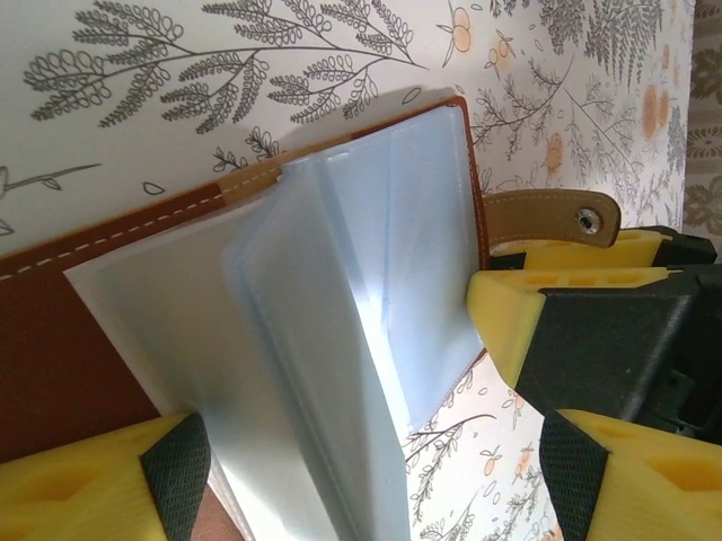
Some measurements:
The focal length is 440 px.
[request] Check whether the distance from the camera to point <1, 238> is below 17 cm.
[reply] yep
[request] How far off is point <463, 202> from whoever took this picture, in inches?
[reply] approx. 6.1 in
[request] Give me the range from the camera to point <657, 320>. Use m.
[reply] approx. 0.115 m
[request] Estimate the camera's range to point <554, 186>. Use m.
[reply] approx. 0.226 m
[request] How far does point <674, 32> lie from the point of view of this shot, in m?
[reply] approx. 0.358 m
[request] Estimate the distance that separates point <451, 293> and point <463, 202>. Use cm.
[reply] approx. 3.3 cm
